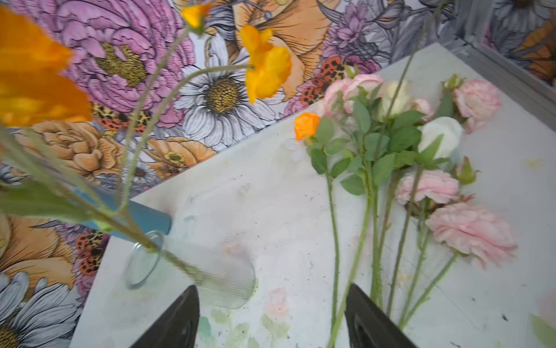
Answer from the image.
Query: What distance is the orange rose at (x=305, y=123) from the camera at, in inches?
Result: 17.5 in, roughly.
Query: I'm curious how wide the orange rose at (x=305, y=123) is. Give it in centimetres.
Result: That'd be about 5.3 cm.
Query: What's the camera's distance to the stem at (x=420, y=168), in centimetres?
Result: Somewhere near 28.5 cm.
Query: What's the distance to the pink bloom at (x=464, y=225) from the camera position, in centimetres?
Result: Around 22.6 cm.
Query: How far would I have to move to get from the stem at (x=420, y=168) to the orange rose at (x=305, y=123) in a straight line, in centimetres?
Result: It comes to 23.8 cm.
